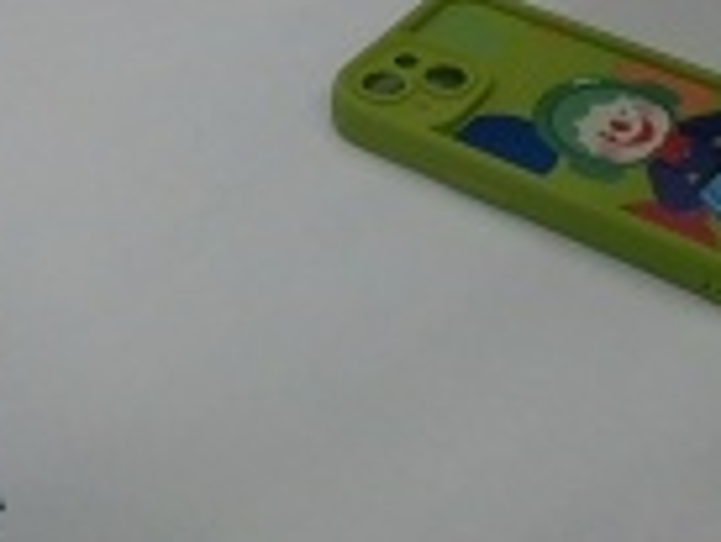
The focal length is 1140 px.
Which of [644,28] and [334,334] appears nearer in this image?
[334,334]

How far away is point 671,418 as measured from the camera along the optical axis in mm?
255

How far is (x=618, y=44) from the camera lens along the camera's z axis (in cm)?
33.5

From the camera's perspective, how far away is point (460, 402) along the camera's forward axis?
0.259 metres

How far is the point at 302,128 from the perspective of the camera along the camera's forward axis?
32.9 centimetres

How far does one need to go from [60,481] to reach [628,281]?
14.2cm

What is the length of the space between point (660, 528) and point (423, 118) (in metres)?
0.130

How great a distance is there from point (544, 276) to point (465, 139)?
0.152 feet

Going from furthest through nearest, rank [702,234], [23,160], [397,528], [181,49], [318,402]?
[181,49] → [23,160] → [702,234] → [318,402] → [397,528]

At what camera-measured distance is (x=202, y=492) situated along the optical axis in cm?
24.4

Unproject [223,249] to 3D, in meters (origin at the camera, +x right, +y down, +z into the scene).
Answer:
(-0.034, -0.006, 0.294)

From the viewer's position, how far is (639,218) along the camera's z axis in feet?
0.934

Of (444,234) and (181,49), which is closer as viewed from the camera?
(444,234)

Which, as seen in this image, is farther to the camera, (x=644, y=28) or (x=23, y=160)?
(x=644, y=28)

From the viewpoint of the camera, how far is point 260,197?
308mm

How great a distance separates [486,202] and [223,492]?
0.109 meters

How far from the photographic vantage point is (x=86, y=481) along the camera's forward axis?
24.6 centimetres

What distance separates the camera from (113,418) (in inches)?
10.14

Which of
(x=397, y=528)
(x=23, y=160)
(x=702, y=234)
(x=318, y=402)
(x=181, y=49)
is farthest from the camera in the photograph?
(x=181, y=49)

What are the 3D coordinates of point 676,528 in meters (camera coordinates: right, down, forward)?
(0.066, 0.053, 0.236)

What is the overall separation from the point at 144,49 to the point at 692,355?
7.59 inches

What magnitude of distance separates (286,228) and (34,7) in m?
0.138

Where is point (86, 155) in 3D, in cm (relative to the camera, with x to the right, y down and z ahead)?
(-7.5, -3.3, 32.2)
